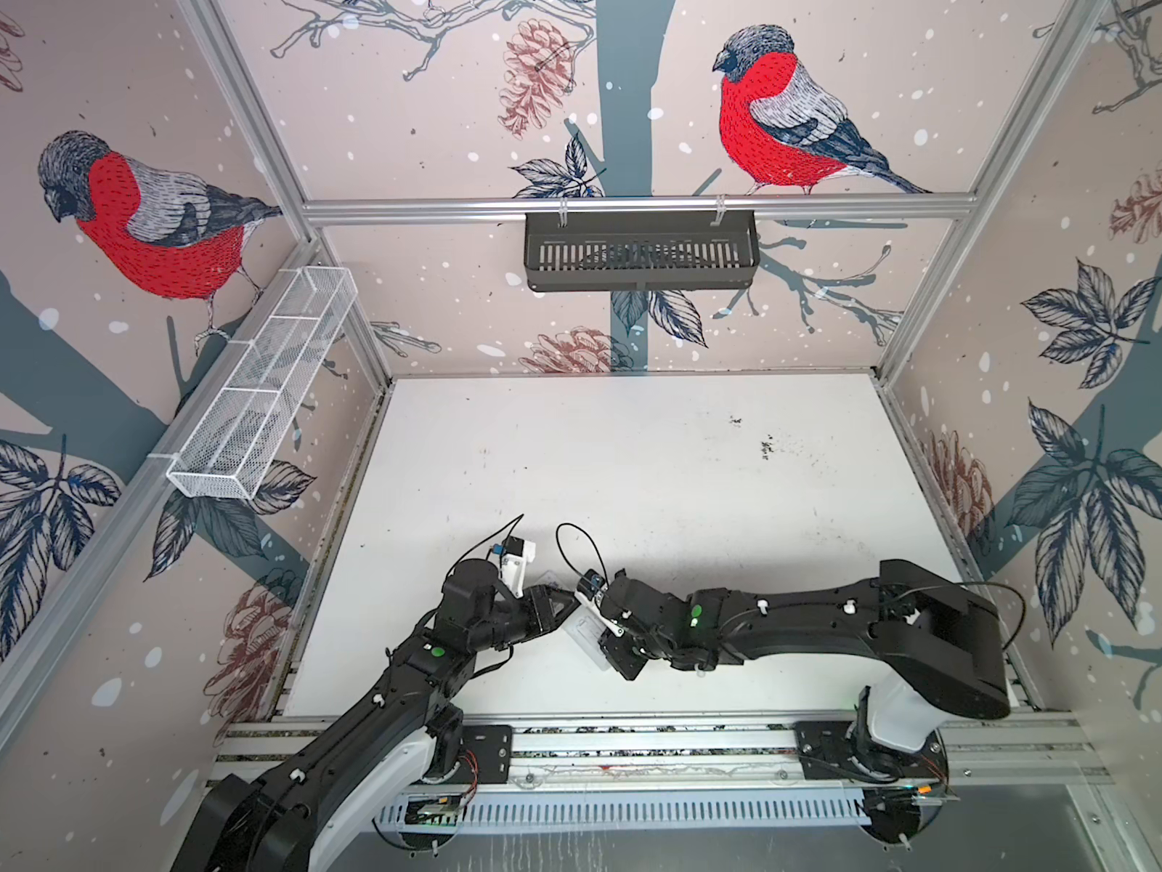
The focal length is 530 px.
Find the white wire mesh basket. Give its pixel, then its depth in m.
(230, 445), 0.729 m
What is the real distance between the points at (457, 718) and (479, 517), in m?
0.388
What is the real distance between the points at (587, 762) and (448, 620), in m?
0.309
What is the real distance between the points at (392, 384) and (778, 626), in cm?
106.4
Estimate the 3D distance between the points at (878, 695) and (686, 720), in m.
0.289
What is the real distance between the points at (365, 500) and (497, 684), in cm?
46.5
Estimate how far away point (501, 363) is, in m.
1.283
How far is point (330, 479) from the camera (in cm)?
111.4
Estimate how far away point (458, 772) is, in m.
0.730
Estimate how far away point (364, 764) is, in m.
0.511
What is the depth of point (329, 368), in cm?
109.6
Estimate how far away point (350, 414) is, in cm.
121.7
